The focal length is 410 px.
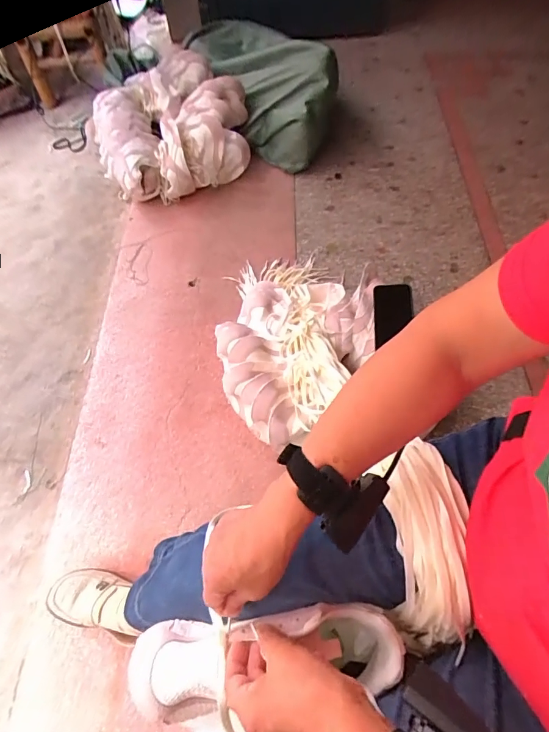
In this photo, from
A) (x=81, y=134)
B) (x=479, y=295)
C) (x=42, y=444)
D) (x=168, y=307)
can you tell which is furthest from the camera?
(x=81, y=134)

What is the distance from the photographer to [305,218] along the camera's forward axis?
1216mm

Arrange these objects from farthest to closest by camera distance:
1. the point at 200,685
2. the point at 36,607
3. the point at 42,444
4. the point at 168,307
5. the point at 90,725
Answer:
1. the point at 168,307
2. the point at 42,444
3. the point at 36,607
4. the point at 90,725
5. the point at 200,685

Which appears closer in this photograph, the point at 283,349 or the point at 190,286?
the point at 283,349

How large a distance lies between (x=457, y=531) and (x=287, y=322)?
559 millimetres

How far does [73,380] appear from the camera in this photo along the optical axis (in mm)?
998

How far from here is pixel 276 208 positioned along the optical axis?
1237mm

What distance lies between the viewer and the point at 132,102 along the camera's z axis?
1.309 m

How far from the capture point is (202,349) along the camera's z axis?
1004 mm

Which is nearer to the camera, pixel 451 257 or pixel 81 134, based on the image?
pixel 451 257

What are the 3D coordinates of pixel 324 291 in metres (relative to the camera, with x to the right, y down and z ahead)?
(0.118, -0.178, 0.964)

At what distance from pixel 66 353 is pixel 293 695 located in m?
0.960

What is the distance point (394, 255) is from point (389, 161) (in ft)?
1.342

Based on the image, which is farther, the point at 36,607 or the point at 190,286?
the point at 190,286

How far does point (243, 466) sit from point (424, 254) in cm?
76.9

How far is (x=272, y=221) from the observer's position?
1.199 metres

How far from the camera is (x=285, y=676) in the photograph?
0.990 feet

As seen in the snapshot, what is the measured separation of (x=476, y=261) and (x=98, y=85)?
59.38 inches

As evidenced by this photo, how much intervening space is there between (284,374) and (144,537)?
428 millimetres

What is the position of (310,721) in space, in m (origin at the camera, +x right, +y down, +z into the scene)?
(0.025, 0.244, 0.278)

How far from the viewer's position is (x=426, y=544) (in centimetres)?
36.5

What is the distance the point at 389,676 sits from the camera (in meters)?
0.372

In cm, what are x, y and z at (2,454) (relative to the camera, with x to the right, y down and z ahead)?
(-62.1, 20.1, 92.4)
